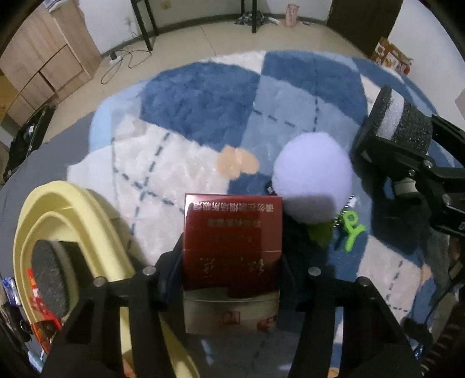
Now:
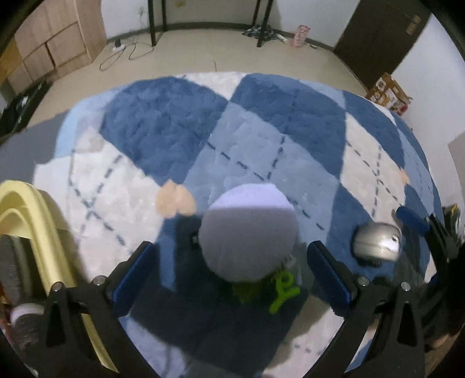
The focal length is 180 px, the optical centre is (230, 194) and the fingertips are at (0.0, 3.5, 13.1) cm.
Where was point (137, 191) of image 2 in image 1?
[194, 161]
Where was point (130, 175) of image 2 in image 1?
[184, 148]
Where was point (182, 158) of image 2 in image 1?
[234, 125]
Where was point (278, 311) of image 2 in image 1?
[353, 246]
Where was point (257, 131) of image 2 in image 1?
[293, 96]
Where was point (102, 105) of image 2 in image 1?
[135, 95]
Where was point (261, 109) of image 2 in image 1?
[290, 78]
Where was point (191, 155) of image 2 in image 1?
[241, 122]
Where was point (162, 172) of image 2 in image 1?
[217, 140]
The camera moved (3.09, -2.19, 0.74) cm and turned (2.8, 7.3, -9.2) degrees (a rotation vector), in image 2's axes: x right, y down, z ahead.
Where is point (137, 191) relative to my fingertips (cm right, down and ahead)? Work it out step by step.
In image 1: (194, 161)
Lens distortion: too large to triangulate
Depth ≈ 12.3 cm
Right of the camera ≈ -7.0 cm
Down from the camera ≈ -0.2 cm
From the fingertips = (right, down, depth) − fingertips = (-7.0, -0.2, 12.3) − (0.0, 3.5, 13.1) = (-7.0, -3.7, -0.8) cm
Between the fingers? no
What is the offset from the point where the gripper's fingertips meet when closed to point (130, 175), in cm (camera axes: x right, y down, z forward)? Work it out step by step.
In image 1: (184, 148)
Lens distortion: too large to triangulate
Depth ≈ 12.5 cm
Right of the camera ≈ -7.8 cm
Down from the camera ≈ -1.5 cm
From the fingertips = (right, down, depth) − fingertips = (-7.8, -1.5, 12.5) − (0.0, 3.5, 13.1) = (-7.8, -5.0, -0.6) cm
Between the fingers? no
